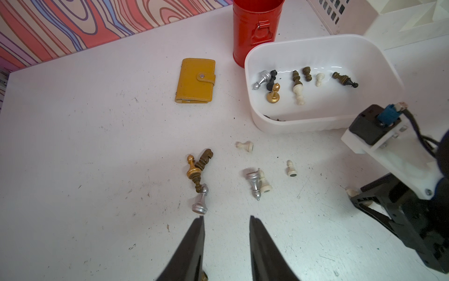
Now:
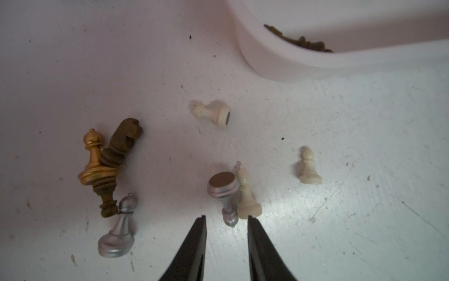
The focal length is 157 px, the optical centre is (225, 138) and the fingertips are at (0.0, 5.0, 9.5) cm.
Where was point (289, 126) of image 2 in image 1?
[279, 151]
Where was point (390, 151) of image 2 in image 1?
[327, 161]
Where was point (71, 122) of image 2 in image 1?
[178, 152]
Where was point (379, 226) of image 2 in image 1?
[333, 199]
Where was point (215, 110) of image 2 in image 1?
[247, 144]
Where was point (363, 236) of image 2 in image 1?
[326, 205]
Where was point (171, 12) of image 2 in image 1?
[226, 109]
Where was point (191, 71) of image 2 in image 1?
[235, 130]
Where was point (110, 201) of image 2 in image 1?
[199, 184]
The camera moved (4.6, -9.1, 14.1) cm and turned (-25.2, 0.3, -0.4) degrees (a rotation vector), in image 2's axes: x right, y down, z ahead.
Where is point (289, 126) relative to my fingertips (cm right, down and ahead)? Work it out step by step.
Match in image 1: (279, 151)
Lens distortion: small
Corrected for the turn = (279, 151) rotated by (25.2, -0.3, 0.4) degrees = (282, 80)
Shift in y = 80 - 126 = -46 px
Pixels from centre = 80 - 138 = -58 px
Depth = (focal length · move down - pixels from centre · move ahead) / shift = (157 · (-9.1) - (-58) · 14.1) / (-46) = (-1428.7 - (-817.8)) / (-46) = -610.9 / (-46) = 13.3 cm
Right of the camera = (x - centre x) · depth / focal length = (289 - 225) · 13.3 / 157 = 5.4 cm
Down from the camera = (y - centre y) · depth / focal length = (126 - 138) · 13.3 / 157 = -1.0 cm
From the fingertips = (right, down, depth) - fingertips = (5.4, -1.0, 13.3) - (0.0, 5.0, 9.5) = (5.4, -6.0, 3.8) cm
Is that point where the fingertips would close? no
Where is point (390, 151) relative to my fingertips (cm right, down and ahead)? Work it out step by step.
Match in image 1: (327, 161)
Lens distortion: small
Corrected for the turn = (327, 161) rotated by (25.2, -0.3, 0.4) degrees = (329, 91)
Shift in x = 329 - 390 = -61 px
Pixels from centre = 329 - 225 = 104 px
Depth = (focal length · move right - pixels from centre · move ahead) / shift = (157 · 4.6 - 104 · 14.1) / (-61) = (722.2 - 1466.4) / (-61) = -744.2 / (-61) = 12.2 cm
Right of the camera = (x - centre x) · depth / focal length = (390 - 225) · 12.2 / 157 = 12.8 cm
Down from the camera = (y - centre y) · depth / focal length = (151 - 138) · 12.2 / 157 = 1.0 cm
From the fingertips = (right, down, depth) - fingertips = (12.8, 1.0, 12.2) - (0.0, 5.0, 9.5) = (12.8, -4.0, 2.7) cm
Is that point where the fingertips would close? no
